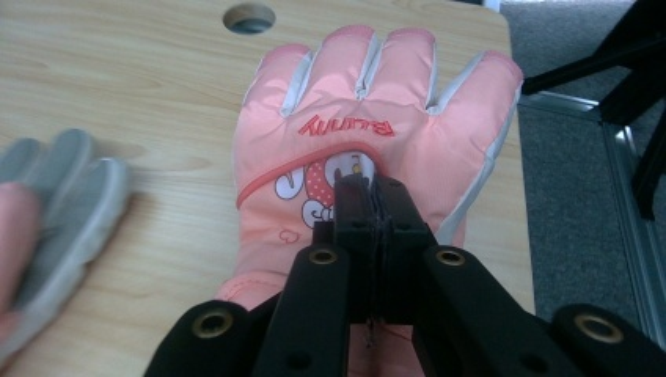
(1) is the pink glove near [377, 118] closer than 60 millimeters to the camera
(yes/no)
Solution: No.
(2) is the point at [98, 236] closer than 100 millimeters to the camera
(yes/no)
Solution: No.
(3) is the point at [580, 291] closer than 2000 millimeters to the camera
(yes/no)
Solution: Yes.
